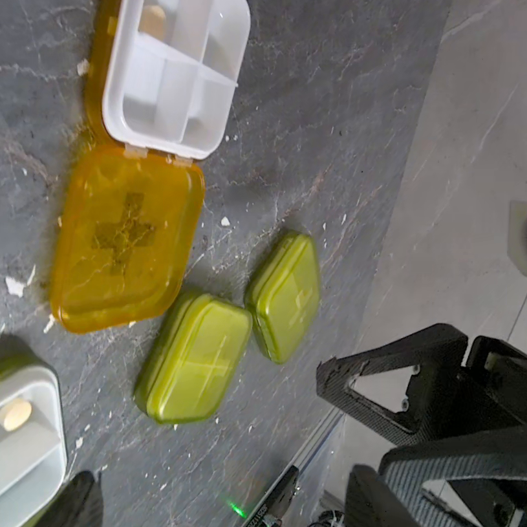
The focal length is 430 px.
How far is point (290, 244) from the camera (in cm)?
31.1
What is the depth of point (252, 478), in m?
0.455
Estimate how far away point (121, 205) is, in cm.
17.2
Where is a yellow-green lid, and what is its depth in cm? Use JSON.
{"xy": [283, 291], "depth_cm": 30.4}
